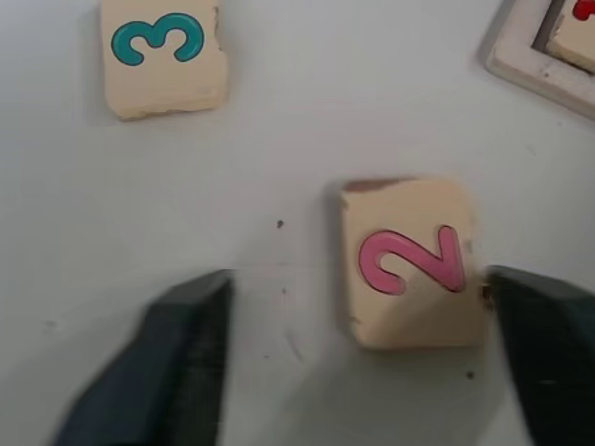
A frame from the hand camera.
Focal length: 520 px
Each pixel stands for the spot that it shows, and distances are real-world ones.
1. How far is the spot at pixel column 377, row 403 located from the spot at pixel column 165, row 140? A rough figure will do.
Approximately 7 cm.
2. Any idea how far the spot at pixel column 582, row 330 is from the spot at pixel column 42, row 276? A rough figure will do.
10 cm or so.
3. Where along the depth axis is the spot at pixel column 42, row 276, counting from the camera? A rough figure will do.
Maybe 11 cm.
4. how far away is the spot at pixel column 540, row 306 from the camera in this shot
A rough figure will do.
Approximately 8 cm.
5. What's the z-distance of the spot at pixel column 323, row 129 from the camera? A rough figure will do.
Roughly 12 cm.
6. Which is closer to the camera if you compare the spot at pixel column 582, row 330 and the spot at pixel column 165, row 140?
The spot at pixel column 582, row 330 is closer to the camera.
